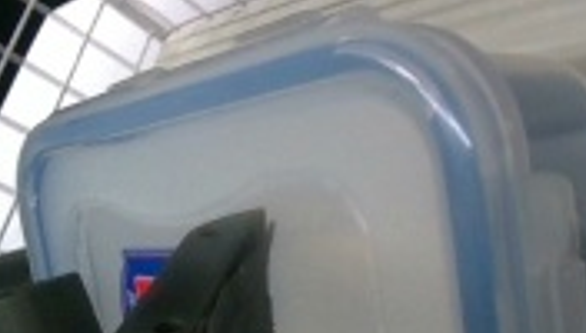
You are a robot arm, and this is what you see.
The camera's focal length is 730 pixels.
Using depth, how far is the spot at column 278, row 231 from the spot at column 251, row 224 in cm? Leave out the unit. 0.4
Using depth, how far is the spot at column 321, row 298 from the spot at column 104, row 151 in cm? Leave out the unit. 7.3
Using depth, how far is the spot at column 394, row 108 from the spot at column 254, row 141 in cm? Leave out the unit. 2.6
